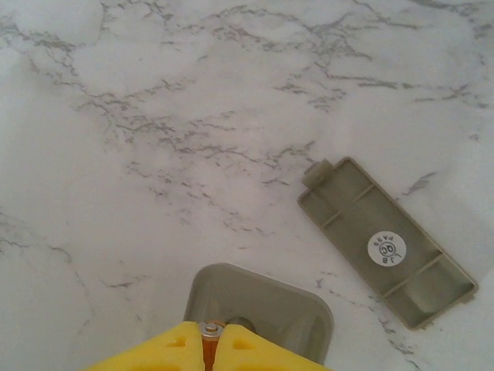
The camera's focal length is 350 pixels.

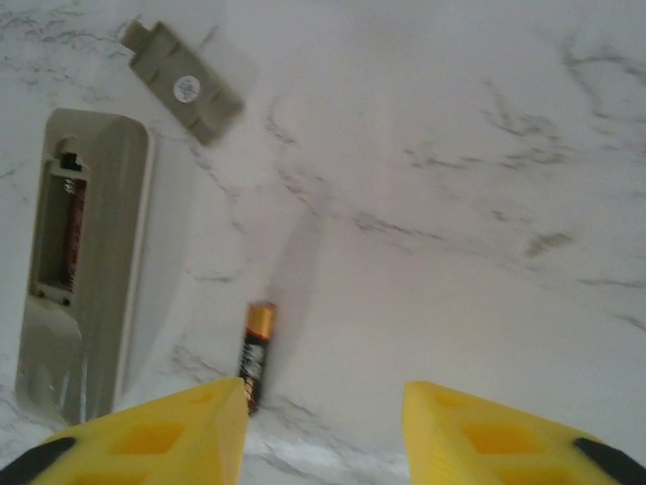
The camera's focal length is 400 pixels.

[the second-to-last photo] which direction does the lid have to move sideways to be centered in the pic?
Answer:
Left.
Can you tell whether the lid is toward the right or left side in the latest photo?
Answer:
Left.
